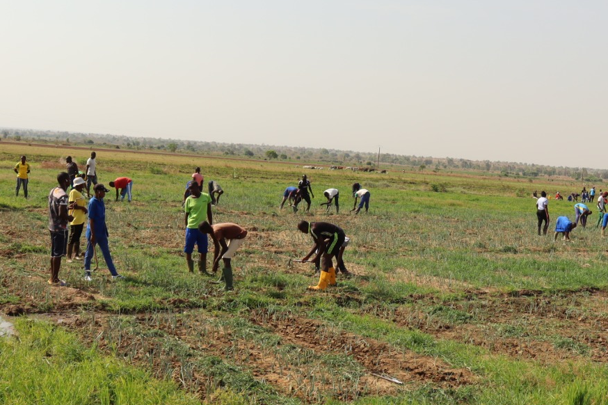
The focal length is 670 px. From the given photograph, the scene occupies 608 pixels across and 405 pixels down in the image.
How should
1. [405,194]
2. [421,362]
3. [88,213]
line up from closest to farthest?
[421,362] < [88,213] < [405,194]

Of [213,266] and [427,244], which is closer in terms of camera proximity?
[213,266]

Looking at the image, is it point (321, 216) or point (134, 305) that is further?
point (321, 216)

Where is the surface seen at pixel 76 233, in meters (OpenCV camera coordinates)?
(-4.58, 0.63, 14.33)

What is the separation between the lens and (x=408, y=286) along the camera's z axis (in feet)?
45.5

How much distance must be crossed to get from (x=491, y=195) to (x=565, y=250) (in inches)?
1514

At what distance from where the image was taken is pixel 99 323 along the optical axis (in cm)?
1047

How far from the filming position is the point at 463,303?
12850 mm

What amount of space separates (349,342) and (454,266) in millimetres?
7695

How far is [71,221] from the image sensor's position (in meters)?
14.2

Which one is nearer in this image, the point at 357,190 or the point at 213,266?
the point at 213,266

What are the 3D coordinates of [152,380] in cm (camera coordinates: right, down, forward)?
(-163, 196, 763)

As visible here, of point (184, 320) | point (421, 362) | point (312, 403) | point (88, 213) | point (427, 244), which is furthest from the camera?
point (427, 244)

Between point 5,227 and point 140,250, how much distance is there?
4.69 meters

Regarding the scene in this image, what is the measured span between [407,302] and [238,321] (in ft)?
11.5

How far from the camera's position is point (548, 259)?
19.0 meters

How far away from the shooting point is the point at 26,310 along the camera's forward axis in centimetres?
1106

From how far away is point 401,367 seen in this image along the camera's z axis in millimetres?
8767

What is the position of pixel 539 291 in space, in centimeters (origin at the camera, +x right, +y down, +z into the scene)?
(527, 201, 1445)

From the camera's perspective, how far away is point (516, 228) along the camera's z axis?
1095 inches

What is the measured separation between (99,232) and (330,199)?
635 inches

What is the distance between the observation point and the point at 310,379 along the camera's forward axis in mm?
8132

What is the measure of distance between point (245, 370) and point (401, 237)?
14.3 meters
